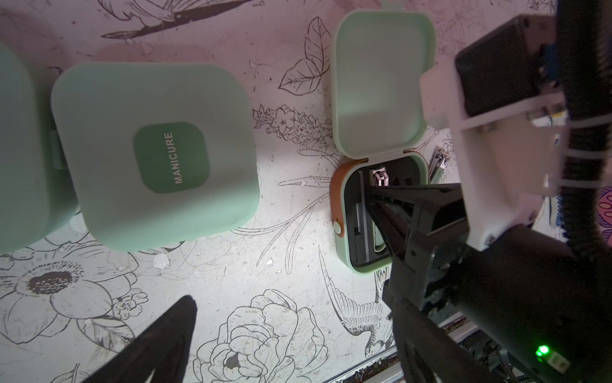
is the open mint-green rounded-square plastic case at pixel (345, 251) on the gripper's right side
Yes.
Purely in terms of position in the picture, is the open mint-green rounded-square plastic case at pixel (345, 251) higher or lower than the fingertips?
In the picture, the open mint-green rounded-square plastic case at pixel (345, 251) appears higher than the fingertips.
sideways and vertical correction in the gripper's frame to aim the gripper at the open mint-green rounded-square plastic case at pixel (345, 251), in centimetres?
Move 4.9 cm right and 6.1 cm down.
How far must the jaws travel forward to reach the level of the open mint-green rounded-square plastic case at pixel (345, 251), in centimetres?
Still 10.1 cm.
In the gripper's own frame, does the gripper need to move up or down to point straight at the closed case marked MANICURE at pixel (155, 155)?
Move up.
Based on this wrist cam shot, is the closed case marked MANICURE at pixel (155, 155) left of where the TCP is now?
Yes.
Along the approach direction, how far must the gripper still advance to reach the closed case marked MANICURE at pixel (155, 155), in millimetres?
I'd say 66 mm.
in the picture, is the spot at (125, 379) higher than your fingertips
No.
